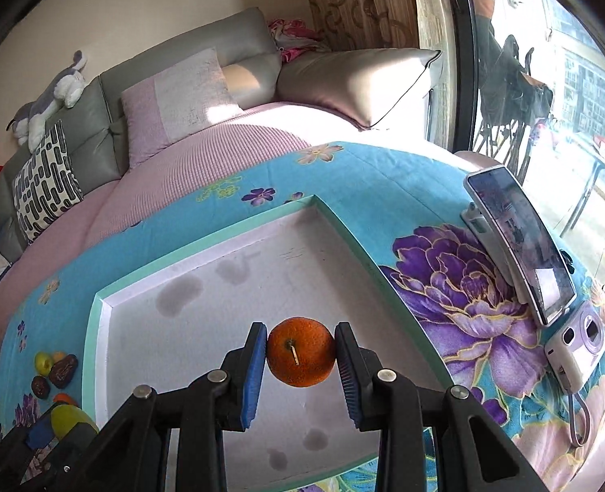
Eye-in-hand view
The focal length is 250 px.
**How far off is the stand at 493,245 from whoever took this picture in cm? Round it.**
20 cm

**If I'm looking through this camera, how far away is the point at 246,80 in cm? Round it.**
75 cm

**What's the depth to the tray at 226,303 in cm? Round it.**
22 cm

**Nearer to camera: the point at 246,276, or the point at 457,280?**
the point at 457,280

**please estimate depth for the point at 491,243
[cm] Round it.**
20 cm

**How far is the point at 328,180 from where the picture was taken in cm? Round it.**
33 cm

**Along the viewing direction, how far away is the point at 467,109 in cm? Round it.**
69 cm

